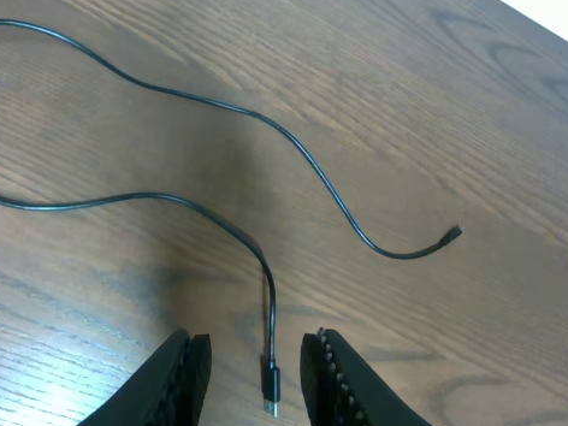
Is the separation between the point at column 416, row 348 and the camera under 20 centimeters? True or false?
false
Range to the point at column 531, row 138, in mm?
539 millimeters
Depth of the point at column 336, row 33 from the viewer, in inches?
18.4 inches
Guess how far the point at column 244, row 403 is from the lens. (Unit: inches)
12.6 inches
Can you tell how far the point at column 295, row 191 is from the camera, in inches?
15.4 inches
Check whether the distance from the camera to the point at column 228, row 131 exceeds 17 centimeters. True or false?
true
